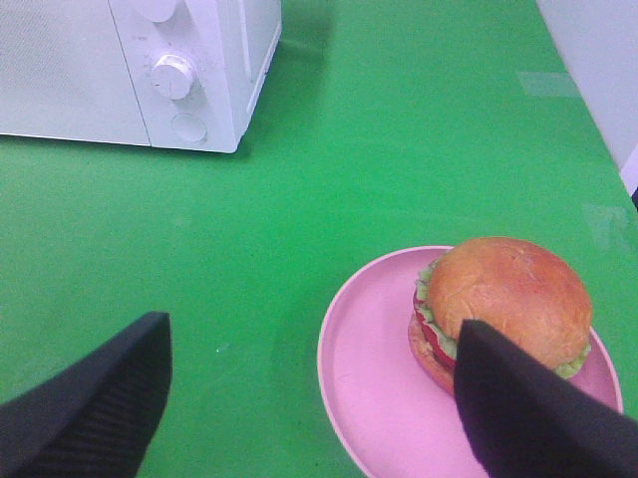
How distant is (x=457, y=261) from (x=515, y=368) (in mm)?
265

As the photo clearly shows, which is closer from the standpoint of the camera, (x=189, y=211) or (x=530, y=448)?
(x=530, y=448)

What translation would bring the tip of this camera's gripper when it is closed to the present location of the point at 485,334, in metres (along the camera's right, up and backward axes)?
(0.036, 0.006, 0.010)

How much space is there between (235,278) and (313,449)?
161mm

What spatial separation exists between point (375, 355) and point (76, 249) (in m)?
0.290

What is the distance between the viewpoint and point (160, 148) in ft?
1.838

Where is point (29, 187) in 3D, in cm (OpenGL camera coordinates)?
(-29.8, 3.5, -51.8)

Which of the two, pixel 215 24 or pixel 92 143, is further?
pixel 92 143

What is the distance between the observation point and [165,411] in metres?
0.369

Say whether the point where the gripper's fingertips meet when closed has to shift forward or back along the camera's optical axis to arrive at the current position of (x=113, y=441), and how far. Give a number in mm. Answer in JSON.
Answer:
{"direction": "back", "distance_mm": 35}

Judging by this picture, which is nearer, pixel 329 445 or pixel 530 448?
pixel 530 448

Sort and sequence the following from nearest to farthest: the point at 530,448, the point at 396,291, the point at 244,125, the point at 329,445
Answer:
the point at 530,448 → the point at 329,445 → the point at 396,291 → the point at 244,125

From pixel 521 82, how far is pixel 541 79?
30 millimetres

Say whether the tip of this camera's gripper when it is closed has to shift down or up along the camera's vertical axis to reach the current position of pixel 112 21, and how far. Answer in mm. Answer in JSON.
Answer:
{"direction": "up", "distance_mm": 204}

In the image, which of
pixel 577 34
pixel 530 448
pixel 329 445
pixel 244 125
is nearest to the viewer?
pixel 530 448

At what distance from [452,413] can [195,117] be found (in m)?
0.355

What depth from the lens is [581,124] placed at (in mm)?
604

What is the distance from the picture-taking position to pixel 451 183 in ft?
1.749

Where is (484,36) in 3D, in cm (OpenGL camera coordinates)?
(24.4, 27.4, -74.3)

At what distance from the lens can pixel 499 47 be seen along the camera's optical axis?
72.2 cm

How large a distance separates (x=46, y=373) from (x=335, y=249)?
25.6cm

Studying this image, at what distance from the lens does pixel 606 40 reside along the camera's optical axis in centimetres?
61.2

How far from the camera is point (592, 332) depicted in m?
0.393

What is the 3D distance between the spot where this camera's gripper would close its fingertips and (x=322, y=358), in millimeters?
269

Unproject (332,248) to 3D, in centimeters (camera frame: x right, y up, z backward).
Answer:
(1.2, -2.6, -47.1)

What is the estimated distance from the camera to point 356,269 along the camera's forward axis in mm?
457

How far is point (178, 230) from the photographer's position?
48.2 centimetres
